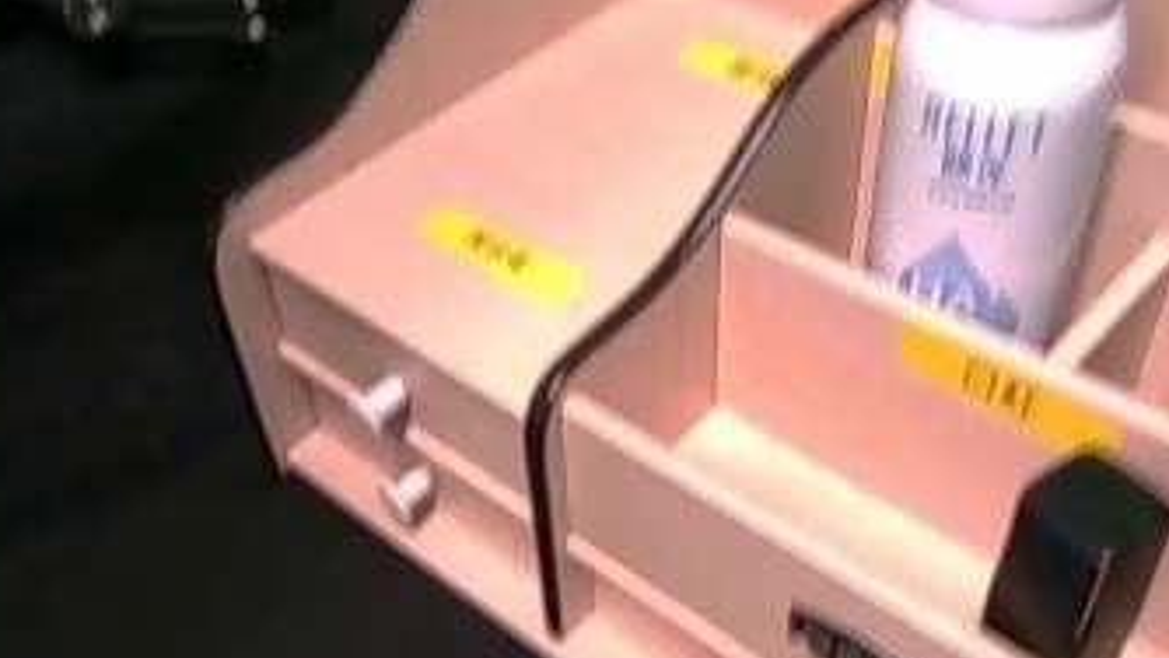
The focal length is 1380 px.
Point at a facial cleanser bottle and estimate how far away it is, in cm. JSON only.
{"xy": [1013, 29], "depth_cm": 25.0}
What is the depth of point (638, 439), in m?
0.292
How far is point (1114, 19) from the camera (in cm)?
25.4
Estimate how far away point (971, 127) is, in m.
0.262
